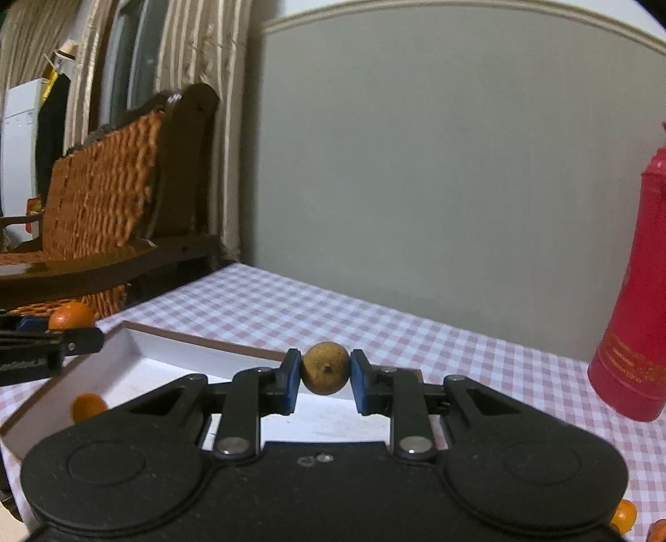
The point at (244, 36) — depth?
[A] 0.237 m [B] 0.053 m [C] 0.499 m [D] 0.112 m
=> [C] 0.499 m
What's the depth to the point at (95, 155)?
[A] 1.602 m [B] 0.758 m [C] 1.102 m
=> [B] 0.758 m
From where this photo was taken, how far away is the point at (438, 35)?
[A] 0.358 m [B] 0.603 m
=> [A] 0.358 m
What's the depth to the point at (233, 362)?
[A] 0.696 m [B] 0.294 m [C] 0.452 m
=> [B] 0.294 m
